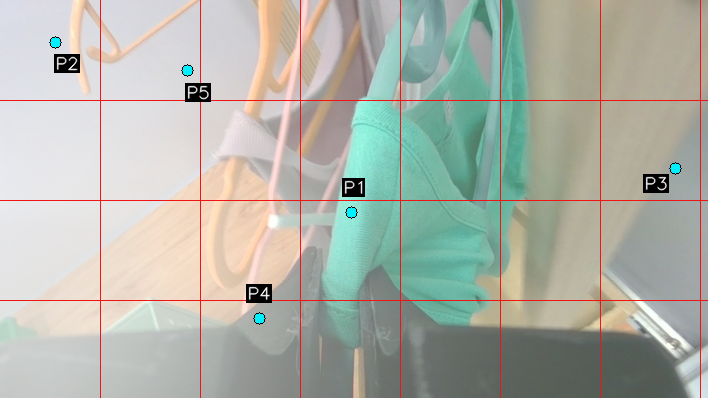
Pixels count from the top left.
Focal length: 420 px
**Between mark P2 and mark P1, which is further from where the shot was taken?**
mark P2

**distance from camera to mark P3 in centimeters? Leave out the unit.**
36.0

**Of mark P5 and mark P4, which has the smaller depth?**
mark P4

